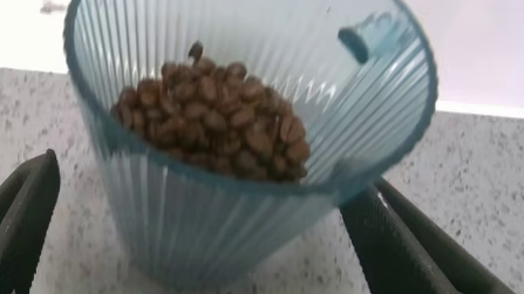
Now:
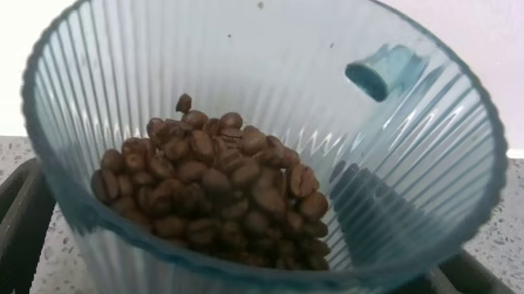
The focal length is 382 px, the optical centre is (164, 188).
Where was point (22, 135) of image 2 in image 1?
[37, 68]
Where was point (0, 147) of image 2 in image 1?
[16, 79]
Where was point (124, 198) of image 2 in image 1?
[137, 129]
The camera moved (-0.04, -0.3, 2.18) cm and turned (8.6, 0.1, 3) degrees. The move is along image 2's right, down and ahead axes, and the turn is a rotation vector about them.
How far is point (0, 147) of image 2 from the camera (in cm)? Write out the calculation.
Match in image 1: (16, 79)
Lens distortion: small
Corrected for the turn = (16, 79) rotated by (-8.6, -0.1, -3) degrees = (16, 146)
Disparity in x = 16 - 0 = 16 px
Pixels from centre = 16 - 164 = -148 px
Depth = (focal length * move right - pixels from centre * move ahead) / disparity = (382 * (-0.04) - (-148) * 2.18) / 16 = (-15.28 - (-322.64)) / 16 = 307.36 / 16 = 19.2 cm
